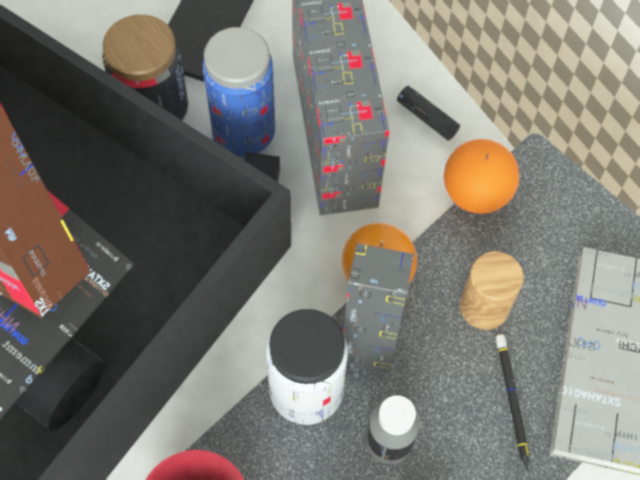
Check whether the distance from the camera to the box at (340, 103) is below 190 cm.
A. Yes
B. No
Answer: A. Yes
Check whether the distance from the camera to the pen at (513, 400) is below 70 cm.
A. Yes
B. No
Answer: B. No
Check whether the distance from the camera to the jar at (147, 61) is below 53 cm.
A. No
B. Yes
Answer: A. No
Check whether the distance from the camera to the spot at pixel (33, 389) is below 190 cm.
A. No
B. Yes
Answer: B. Yes
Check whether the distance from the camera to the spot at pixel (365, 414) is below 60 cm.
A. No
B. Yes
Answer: A. No
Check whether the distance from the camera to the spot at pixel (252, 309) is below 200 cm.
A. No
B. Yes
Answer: B. Yes
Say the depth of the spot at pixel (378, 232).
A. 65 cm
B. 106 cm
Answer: B. 106 cm
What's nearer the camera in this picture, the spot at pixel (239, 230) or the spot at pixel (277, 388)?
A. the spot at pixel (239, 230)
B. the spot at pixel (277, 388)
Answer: B. the spot at pixel (277, 388)
